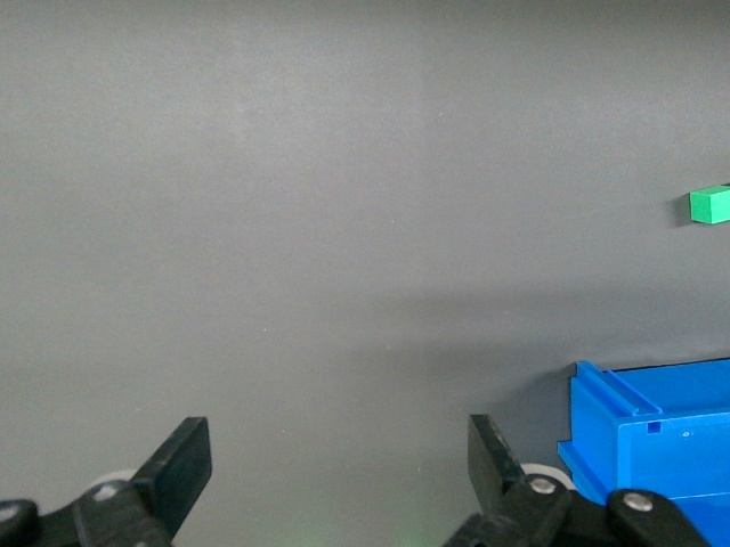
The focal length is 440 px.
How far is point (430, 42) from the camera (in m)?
0.492
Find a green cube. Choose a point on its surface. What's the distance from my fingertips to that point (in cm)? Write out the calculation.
Where the fingertips would meet: at (340, 445), depth ≈ 16.4 cm
Green cube: at (710, 205), depth ≈ 50.0 cm
Forward = object depth − fingertip depth = 50.0 − 16.4 = 33.6 cm
Right of the fingertips ≈ 40.0 cm
Down from the fingertips ≈ -14.5 cm
Straight-line distance = √(forward² + right² + down²) = √(33.6² + 40.0² + (-14.5)²) = 54.2 cm
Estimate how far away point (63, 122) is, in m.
0.509
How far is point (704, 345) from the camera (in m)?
0.569
